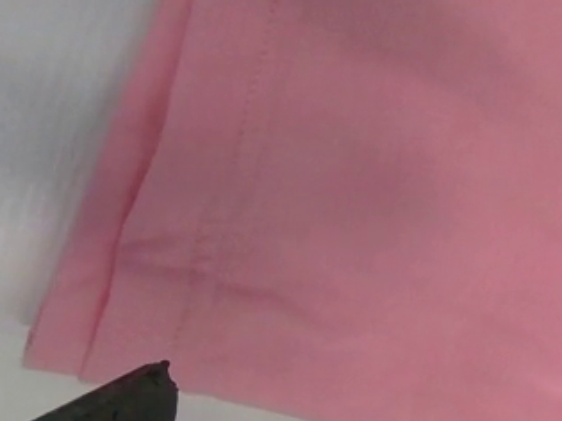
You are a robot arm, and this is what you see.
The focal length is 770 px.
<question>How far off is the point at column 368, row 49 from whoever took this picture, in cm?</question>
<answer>18.6 cm</answer>
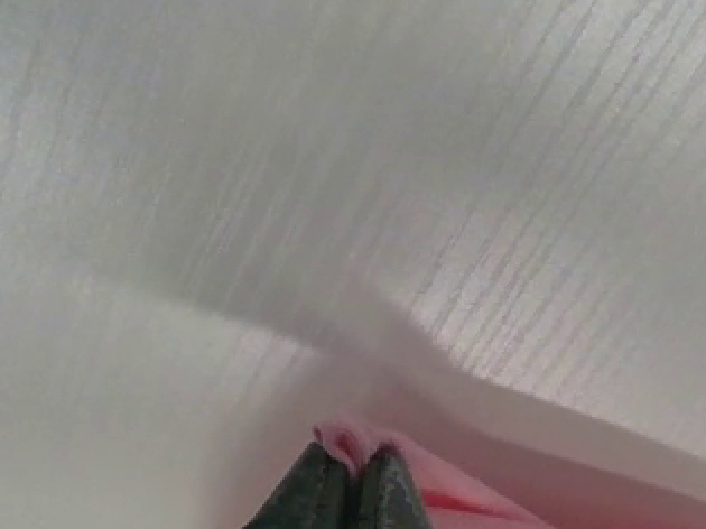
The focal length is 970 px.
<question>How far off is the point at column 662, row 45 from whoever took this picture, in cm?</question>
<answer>14.4 cm</answer>
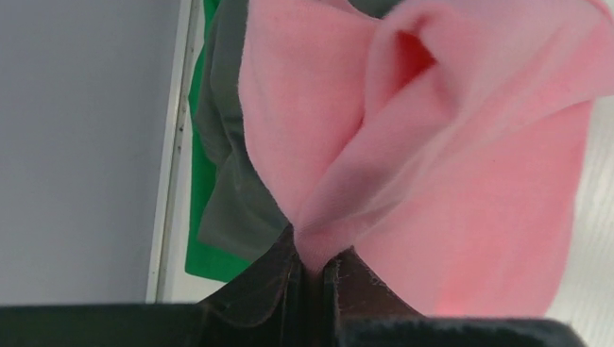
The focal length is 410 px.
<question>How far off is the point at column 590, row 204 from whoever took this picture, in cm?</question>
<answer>25.4 cm</answer>
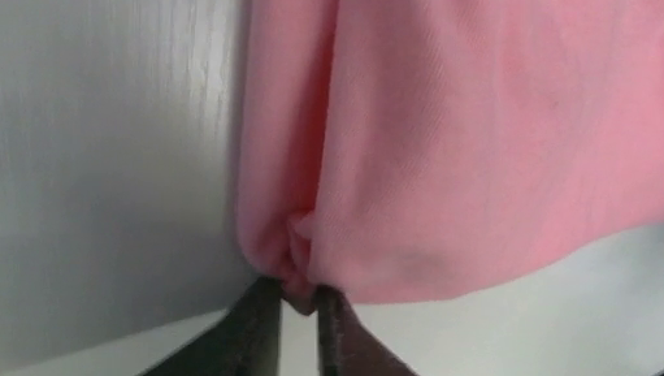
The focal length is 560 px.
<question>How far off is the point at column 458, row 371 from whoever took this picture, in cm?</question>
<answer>23.8 cm</answer>
